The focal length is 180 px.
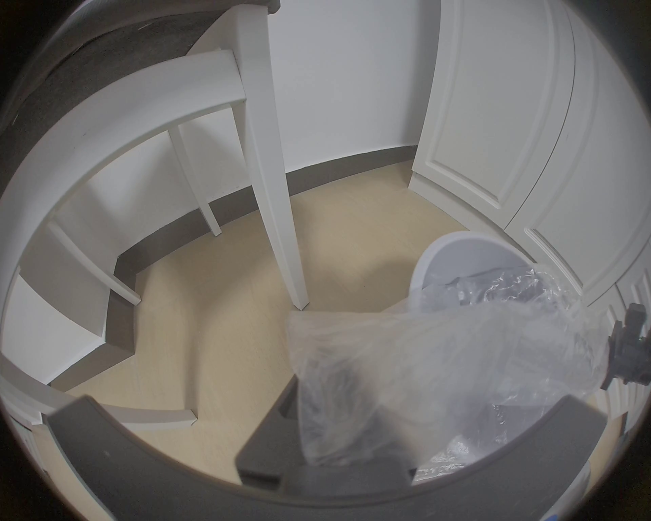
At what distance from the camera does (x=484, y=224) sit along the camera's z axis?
45.8cm

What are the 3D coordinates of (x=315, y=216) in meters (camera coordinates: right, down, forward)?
(-0.034, -0.144, 0.550)

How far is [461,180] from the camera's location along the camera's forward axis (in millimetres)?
455

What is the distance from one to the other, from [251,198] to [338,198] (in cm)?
30.4

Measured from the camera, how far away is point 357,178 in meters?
0.711

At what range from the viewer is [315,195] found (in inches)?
24.61

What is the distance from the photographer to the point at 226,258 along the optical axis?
44.4 centimetres

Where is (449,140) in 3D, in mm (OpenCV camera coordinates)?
(397, -387, 418)

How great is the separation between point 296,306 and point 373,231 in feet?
1.029

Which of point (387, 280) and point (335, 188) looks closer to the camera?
point (387, 280)

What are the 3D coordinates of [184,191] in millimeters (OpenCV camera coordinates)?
(-392, -194, 383)

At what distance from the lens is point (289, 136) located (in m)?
0.466

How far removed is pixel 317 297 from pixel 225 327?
0.690 ft

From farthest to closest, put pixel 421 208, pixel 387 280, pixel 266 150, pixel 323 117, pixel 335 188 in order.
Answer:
pixel 335 188
pixel 421 208
pixel 323 117
pixel 387 280
pixel 266 150

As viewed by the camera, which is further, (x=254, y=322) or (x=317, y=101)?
(x=317, y=101)

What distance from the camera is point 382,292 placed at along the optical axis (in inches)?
15.15

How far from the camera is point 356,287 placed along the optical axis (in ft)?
1.292

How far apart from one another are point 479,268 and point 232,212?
0.631m

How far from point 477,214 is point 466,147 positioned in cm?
22.5

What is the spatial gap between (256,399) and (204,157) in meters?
0.573

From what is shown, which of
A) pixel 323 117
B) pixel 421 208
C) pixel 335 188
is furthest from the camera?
pixel 335 188

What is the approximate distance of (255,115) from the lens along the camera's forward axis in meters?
0.098

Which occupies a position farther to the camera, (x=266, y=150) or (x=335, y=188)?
(x=335, y=188)
